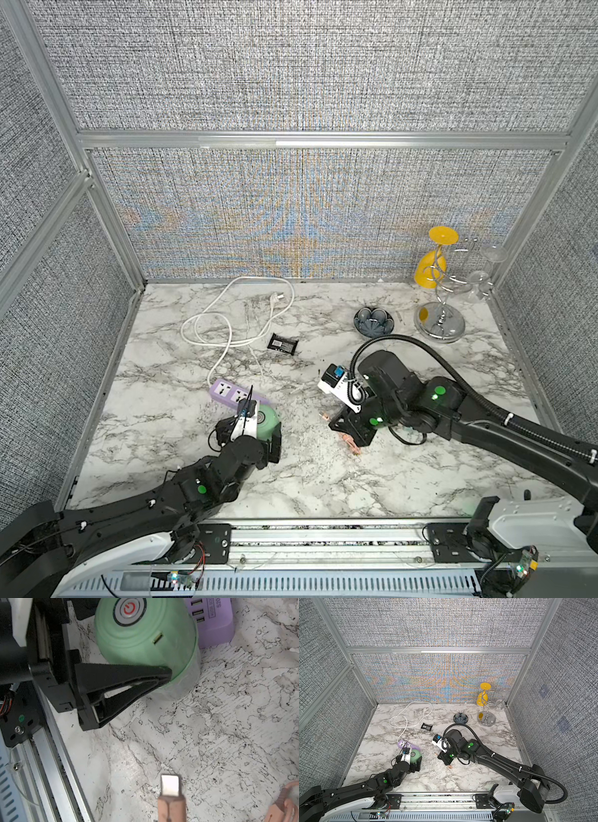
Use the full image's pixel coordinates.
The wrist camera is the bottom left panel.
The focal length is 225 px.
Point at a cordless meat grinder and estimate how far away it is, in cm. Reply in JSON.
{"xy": [145, 627], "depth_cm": 17.5}
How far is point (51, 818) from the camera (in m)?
0.301
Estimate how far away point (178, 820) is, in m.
0.089
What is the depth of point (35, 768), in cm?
32.4
